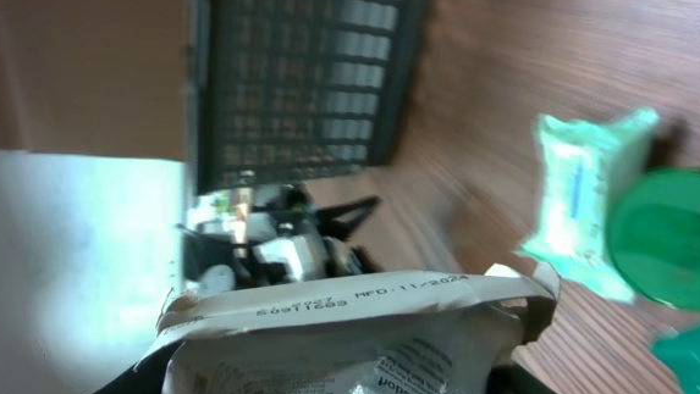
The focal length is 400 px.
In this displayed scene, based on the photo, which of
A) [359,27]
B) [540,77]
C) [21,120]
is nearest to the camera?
[540,77]

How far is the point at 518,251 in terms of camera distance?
373mm

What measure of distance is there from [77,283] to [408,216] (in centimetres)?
171.5

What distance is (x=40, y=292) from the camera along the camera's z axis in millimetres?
1606

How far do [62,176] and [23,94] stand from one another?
2.811ft

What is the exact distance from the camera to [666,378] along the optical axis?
26.9 centimetres

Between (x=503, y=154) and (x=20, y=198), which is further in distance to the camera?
(x=20, y=198)

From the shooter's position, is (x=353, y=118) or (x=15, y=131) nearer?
(x=353, y=118)

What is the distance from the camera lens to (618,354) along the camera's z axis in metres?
0.295

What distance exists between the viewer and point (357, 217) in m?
0.488

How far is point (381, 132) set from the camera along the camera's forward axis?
1.821ft

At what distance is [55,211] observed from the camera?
1485 millimetres

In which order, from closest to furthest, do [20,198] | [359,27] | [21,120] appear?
1. [359,27]
2. [21,120]
3. [20,198]

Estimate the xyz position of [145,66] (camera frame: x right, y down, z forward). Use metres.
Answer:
(-0.416, -0.266, 0.778)

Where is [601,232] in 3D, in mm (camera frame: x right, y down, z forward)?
(167, 23, 270)

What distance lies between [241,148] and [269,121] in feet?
0.154

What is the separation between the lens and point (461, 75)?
0.438m

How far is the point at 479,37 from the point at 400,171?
203mm

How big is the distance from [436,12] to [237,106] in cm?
26.2

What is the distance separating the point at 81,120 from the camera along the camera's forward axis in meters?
0.788

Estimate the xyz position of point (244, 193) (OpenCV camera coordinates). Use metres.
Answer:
(-0.138, -0.005, 0.513)

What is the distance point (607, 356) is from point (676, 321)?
0.058 meters
